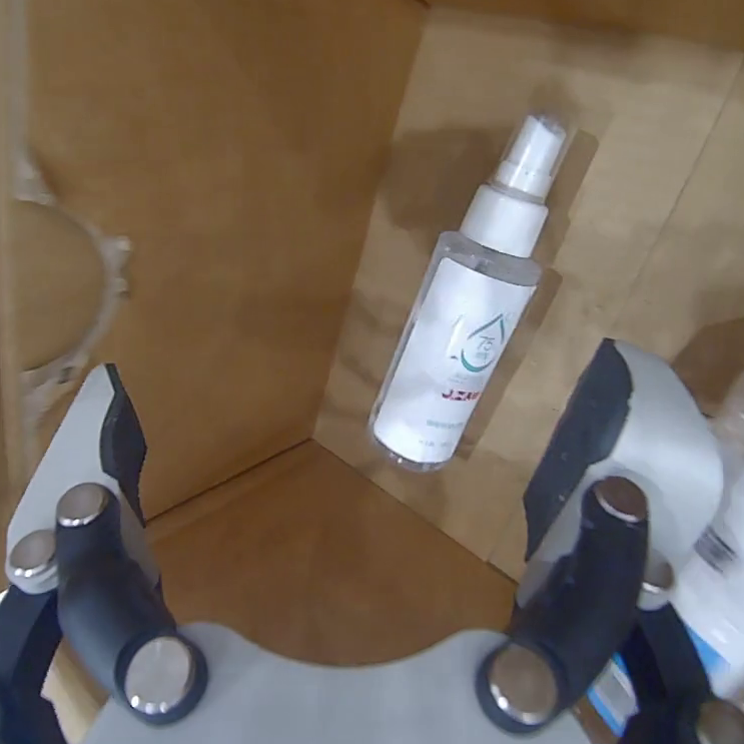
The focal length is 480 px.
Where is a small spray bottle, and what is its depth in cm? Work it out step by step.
Position in the image: (479, 281)
Endpoints: (390, 458), (558, 121)
Apparent span = sqrt((558 - 390)^2 + (458 - 121)^2) = 377 px
Real span: about 13.2 cm
Depth = focal length * real span / apparent span = 480 * 13.2 / 377 = 16.8 cm
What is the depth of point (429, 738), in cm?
5.3
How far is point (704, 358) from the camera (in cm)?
15.2
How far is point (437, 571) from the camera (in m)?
0.217
